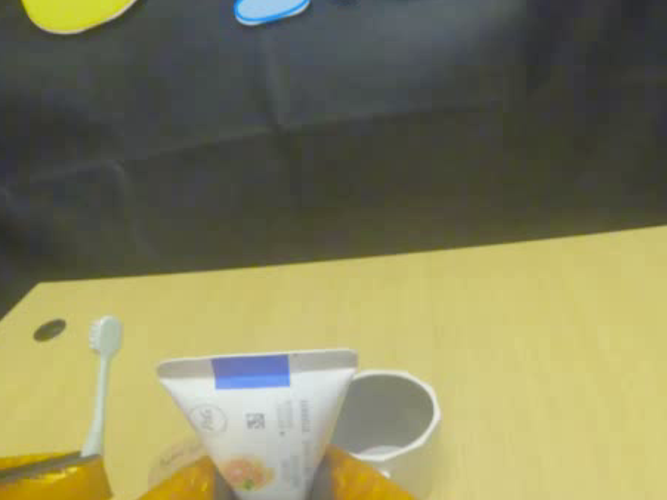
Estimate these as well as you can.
Of the two, point (142, 284) and the toothpaste near (266, 434), which is closest to the camera?
Answer: The toothpaste near (266, 434)
What depth does the camera see point (394, 126) at, in millimeters?
Answer: Approx. 604mm
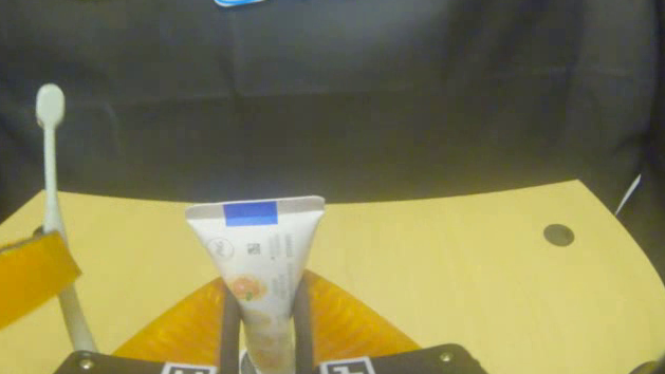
Of the two, point (144, 255) and the wooden desktop near (483, 292), which is closest to the camera?
Answer: The wooden desktop near (483, 292)
What depth does the camera see point (458, 13) at, in millimeters?
Answer: Approx. 435mm
